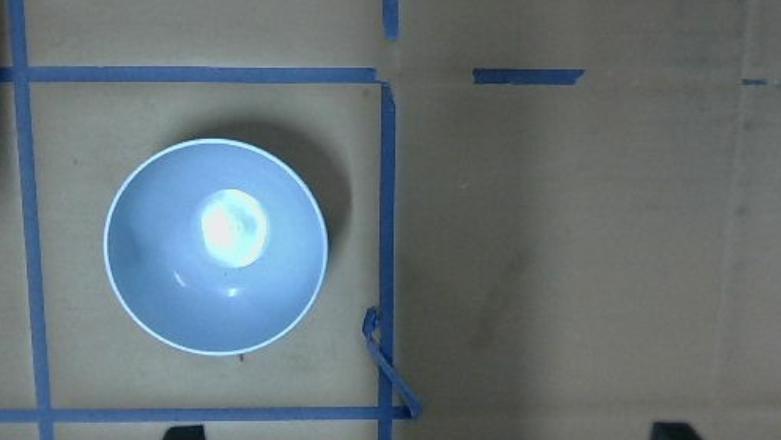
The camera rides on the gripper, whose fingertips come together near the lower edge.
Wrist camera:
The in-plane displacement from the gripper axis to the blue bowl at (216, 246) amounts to 12.0 cm to the left and 2.9 cm down.
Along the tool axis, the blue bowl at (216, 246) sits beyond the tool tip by 33.0 cm.
